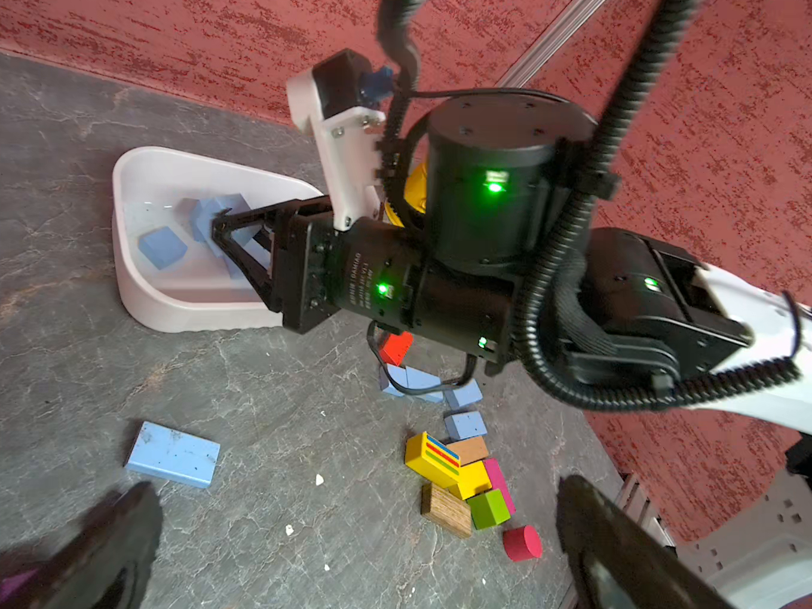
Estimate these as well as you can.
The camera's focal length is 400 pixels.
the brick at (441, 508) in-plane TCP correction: 0.087 m to the right; 0.312 m down
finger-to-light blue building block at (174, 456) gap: 0.257 m
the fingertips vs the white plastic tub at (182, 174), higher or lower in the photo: lower
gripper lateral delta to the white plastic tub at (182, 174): 0.176 m to the left
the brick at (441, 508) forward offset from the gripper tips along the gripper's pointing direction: 0.209 m
